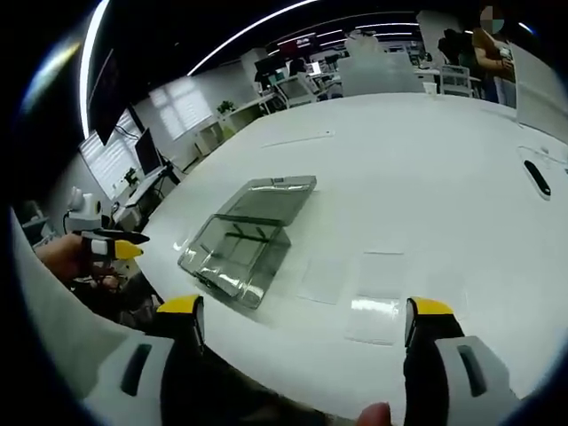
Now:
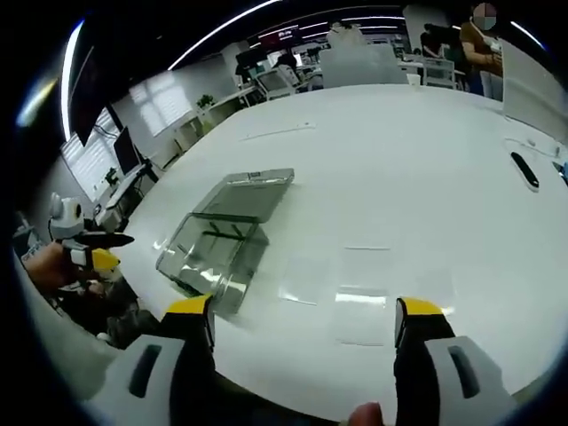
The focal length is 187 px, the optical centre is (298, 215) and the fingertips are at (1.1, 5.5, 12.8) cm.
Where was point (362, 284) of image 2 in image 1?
[378, 287]
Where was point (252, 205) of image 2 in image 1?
[275, 209]
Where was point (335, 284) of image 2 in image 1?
[353, 286]
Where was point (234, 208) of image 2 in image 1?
[258, 211]
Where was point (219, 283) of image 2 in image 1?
[240, 283]
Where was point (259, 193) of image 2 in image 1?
[282, 198]
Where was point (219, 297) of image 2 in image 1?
[239, 295]
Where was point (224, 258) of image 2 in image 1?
[247, 258]
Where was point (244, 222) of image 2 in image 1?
[268, 225]
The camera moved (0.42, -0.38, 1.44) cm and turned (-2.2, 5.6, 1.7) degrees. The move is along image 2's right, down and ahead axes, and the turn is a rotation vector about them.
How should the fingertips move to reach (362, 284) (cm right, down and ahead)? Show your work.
Match in image 1: (378, 287)
Lens distortion: too large to triangulate
Depth by eye ≈ 17.8 cm
Right of the camera ≈ 6.7 cm
Down from the camera ≈ 7.2 cm
Offset = (right, down, depth) - fingertips = (6.7, 7.2, 17.8) - (1.1, 5.5, 12.8) = (5.6, 1.7, 5.0) cm
Between the fingers? no
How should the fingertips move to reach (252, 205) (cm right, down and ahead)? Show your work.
Match in image 1: (275, 209)
Lens distortion: small
Corrected for the turn = (275, 209) rotated by (2.2, -5.6, -1.7) degrees = (256, 203)
Shift in x = 256 - 252 = 4 px, too small to triangulate
Depth by eye ≈ 28.1 cm
Right of the camera ≈ -7.1 cm
Down from the camera ≈ -1.6 cm
Offset = (right, down, depth) - fingertips = (-7.1, -1.6, 28.1) - (1.1, 5.5, 12.8) = (-8.2, -7.1, 15.3) cm
Between the fingers? no
